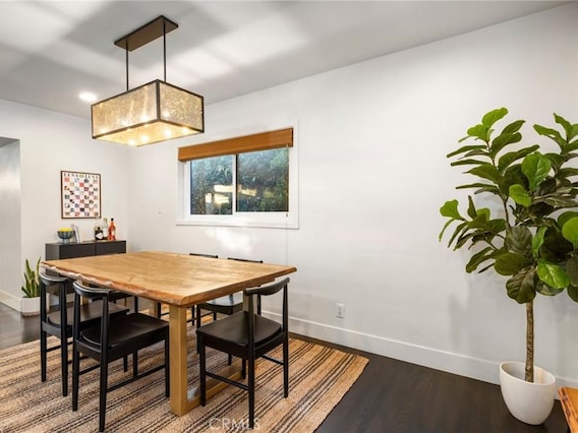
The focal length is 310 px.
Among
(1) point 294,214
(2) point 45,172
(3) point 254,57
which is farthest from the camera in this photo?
(2) point 45,172

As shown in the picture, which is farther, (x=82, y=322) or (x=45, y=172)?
(x=45, y=172)

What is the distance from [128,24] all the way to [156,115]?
28.2 inches

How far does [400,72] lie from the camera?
8.46ft

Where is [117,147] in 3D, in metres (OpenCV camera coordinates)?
(-2.58, -1.03, 4.79)

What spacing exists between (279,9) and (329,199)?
1.57 metres

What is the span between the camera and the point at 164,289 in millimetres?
1754

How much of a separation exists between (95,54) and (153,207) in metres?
2.30

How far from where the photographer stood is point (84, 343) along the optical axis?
1.87 meters

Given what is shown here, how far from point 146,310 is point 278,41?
335 cm

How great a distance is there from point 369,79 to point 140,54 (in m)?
1.95

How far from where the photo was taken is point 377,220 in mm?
2684

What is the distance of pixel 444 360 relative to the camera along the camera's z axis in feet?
7.82

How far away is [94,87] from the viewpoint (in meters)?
3.36

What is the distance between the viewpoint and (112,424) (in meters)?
1.80

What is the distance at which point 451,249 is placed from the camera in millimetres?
2370

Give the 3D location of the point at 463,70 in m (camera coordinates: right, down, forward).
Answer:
(1.32, -1.10, 2.33)

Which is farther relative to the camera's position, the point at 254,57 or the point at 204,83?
the point at 204,83

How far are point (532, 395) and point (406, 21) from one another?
2477 millimetres

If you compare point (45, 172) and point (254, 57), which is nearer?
point (254, 57)

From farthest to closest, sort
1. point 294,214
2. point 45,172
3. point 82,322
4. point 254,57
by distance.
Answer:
1. point 45,172
2. point 294,214
3. point 254,57
4. point 82,322

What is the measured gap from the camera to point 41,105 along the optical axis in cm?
390

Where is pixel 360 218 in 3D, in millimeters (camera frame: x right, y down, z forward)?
(641, 14, 2773)
